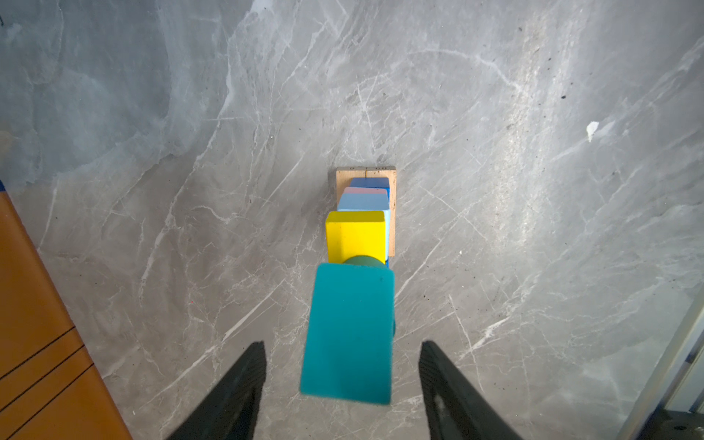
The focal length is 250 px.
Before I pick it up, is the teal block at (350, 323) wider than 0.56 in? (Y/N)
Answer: Y.
